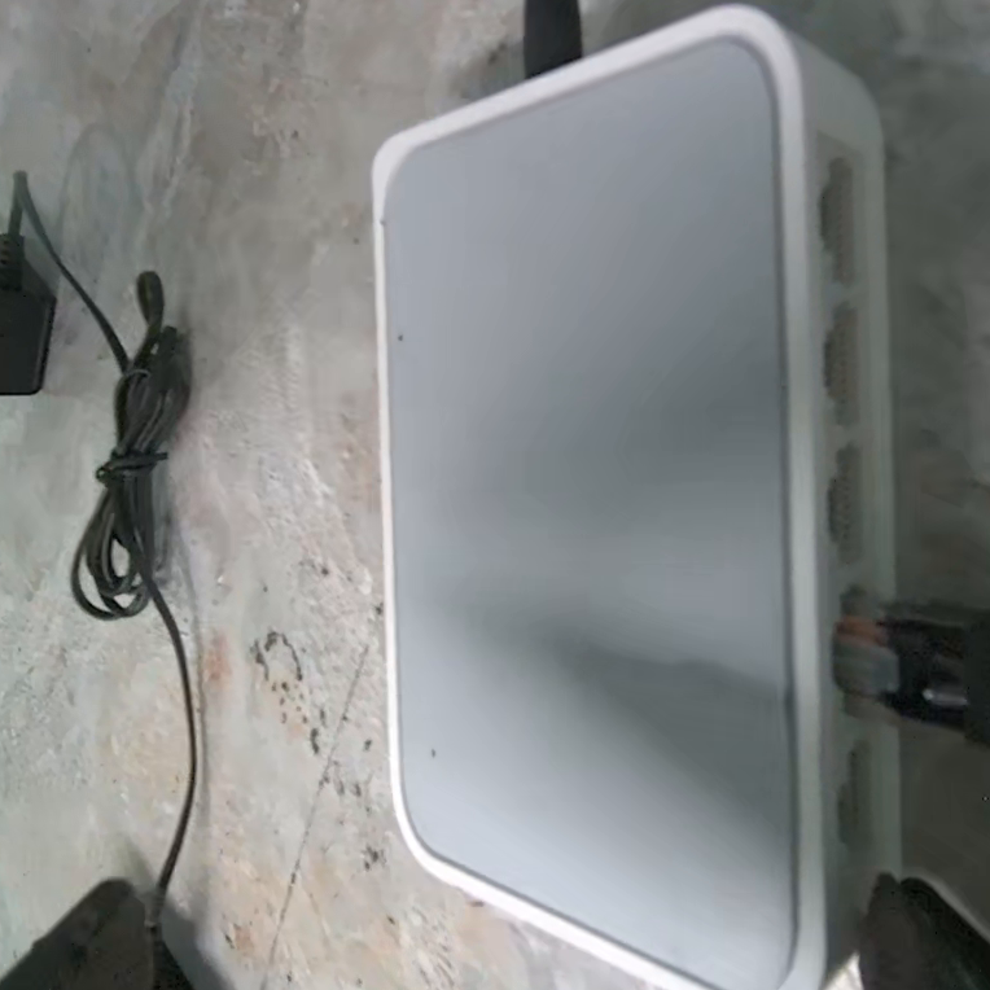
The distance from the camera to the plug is 0.087 m.
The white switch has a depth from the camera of 0.104 m.
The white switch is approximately 0.068 m in width.
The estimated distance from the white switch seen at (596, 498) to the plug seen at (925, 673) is 0.038 m.
